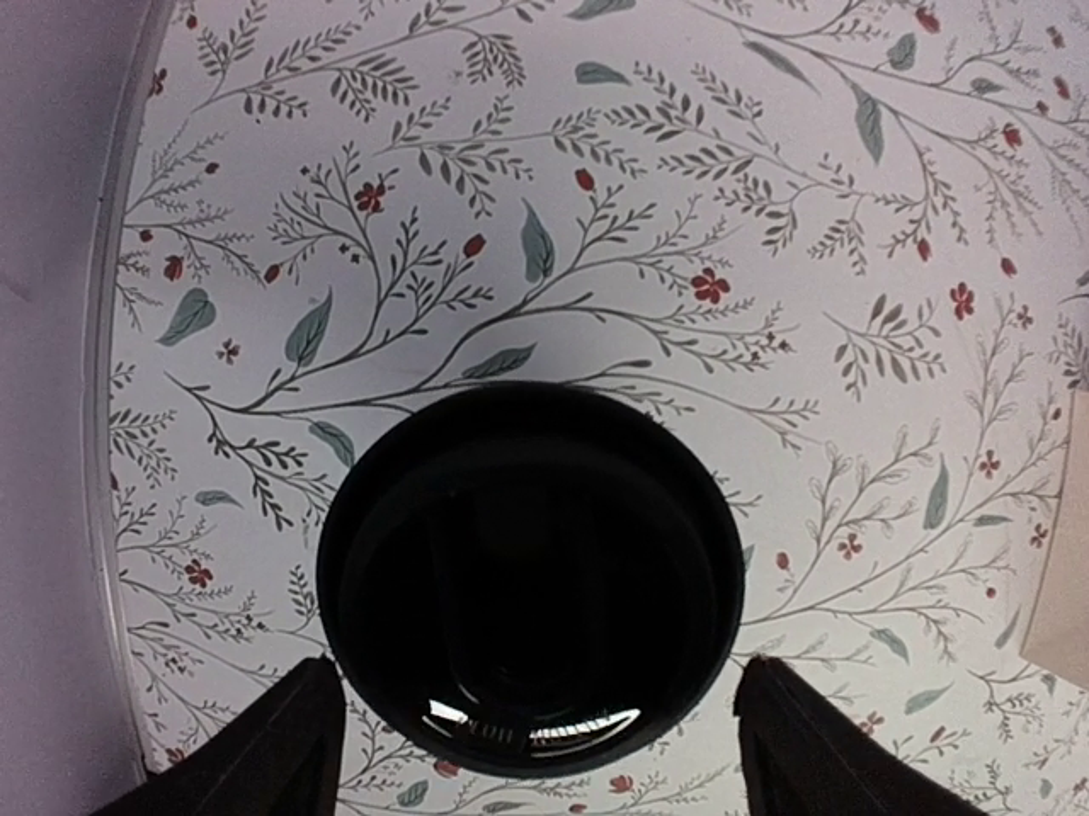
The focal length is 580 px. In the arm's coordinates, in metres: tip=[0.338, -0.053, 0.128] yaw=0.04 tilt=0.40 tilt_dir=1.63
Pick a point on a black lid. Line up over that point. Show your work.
Black lid: at (531, 570)
Going straight down, the gripper lands at: (541, 673)
Gap right in the image ≈ -0.002 m
Gap up in the image ≈ 0.021 m
Image right, in the arm's axes = (cos(yaw), sin(yaw)) = (cos(0.04), sin(0.04)) = (0.999, 0.040)
Image up, in the arm's axes = (-sin(yaw), cos(yaw)) = (-0.040, 0.999)
Move = gap right · image right + gap up · image up = -0.002 · (0.999, 0.040) + 0.021 · (-0.040, 0.999) = (-0.003, 0.021) m
Target = tip + move = (0.338, -0.053) + (-0.003, 0.021) = (0.335, -0.032) m
Length of the move = √((-0.003)² + 0.021²) = 0.021 m
Lined up before the move (within 0.02 m)? 0.021 ≥ 0.02, so no
